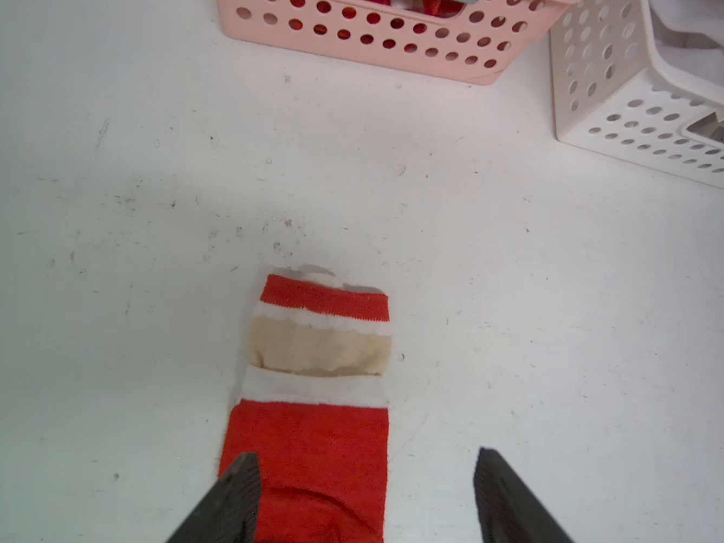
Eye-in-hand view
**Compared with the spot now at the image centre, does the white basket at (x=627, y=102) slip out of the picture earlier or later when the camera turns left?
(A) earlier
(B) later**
A

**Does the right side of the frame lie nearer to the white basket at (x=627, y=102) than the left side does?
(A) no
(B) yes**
B

